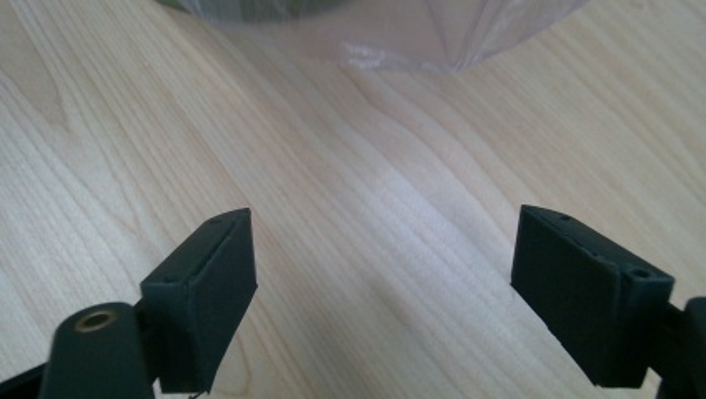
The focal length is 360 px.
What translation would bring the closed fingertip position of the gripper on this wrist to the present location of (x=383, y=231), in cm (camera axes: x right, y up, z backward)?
(0.4, -0.7, -3.4)

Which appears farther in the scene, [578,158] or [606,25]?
[606,25]

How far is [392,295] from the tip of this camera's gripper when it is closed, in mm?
41

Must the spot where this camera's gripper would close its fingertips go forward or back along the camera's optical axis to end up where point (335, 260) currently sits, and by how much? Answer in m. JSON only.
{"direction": "forward", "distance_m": 0.027}

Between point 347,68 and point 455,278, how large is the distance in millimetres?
105

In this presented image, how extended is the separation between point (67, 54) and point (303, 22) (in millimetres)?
100

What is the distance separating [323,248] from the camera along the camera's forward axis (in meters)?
0.140

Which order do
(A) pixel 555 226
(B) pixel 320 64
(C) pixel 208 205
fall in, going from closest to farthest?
(A) pixel 555 226, (C) pixel 208 205, (B) pixel 320 64

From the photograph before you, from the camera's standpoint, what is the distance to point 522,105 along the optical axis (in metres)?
0.180

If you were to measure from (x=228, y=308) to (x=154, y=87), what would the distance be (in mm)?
114

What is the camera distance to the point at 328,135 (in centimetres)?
15.6

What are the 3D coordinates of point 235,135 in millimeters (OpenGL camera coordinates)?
(-48, 26, -148)

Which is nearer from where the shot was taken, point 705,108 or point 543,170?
point 543,170

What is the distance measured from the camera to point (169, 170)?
139 mm

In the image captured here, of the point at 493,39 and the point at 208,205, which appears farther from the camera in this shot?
the point at 493,39

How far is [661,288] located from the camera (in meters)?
0.062

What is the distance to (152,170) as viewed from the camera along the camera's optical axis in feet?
0.451

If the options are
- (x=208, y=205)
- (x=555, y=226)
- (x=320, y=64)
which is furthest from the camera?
(x=320, y=64)

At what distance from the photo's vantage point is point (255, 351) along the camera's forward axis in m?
0.124

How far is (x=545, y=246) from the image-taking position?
0.084m

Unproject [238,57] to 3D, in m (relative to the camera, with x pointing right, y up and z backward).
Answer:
(-0.050, 0.063, -0.160)

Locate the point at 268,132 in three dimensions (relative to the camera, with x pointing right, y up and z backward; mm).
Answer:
(-35, 28, -151)

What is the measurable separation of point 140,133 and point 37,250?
0.053 metres

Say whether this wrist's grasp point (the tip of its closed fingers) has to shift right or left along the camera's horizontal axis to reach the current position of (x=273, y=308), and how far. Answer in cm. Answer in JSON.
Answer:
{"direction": "left", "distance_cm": 3.7}

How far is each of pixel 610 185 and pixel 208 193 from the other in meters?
0.184

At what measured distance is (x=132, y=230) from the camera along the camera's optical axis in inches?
5.10

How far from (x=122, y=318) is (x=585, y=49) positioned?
0.801 feet
